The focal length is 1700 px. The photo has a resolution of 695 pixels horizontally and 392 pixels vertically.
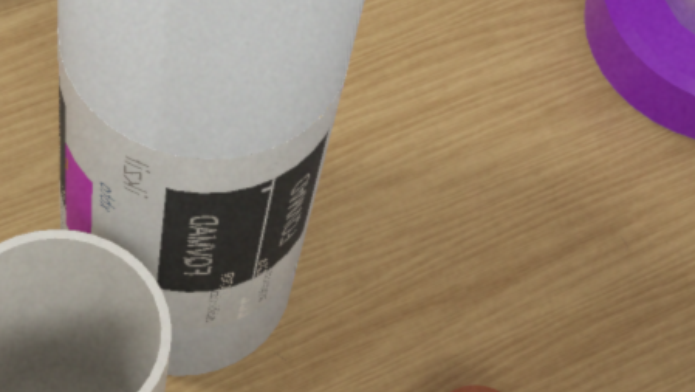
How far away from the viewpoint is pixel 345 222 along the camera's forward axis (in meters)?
0.665

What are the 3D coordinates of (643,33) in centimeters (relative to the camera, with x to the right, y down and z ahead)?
(11.7, -6.5, 68.7)

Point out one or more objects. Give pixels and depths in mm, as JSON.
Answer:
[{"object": "mug", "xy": [51, 360], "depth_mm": 609}]

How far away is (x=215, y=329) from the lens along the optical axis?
59.3 cm

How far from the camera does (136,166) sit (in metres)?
0.501

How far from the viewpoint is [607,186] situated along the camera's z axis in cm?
69.1

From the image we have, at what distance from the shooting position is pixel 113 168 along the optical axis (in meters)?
0.509

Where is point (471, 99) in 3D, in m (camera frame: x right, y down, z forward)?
(0.051, -0.039, 0.702)

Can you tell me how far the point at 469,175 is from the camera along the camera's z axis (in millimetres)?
684

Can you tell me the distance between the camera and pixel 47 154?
0.661 m

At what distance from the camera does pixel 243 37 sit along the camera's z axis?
439mm
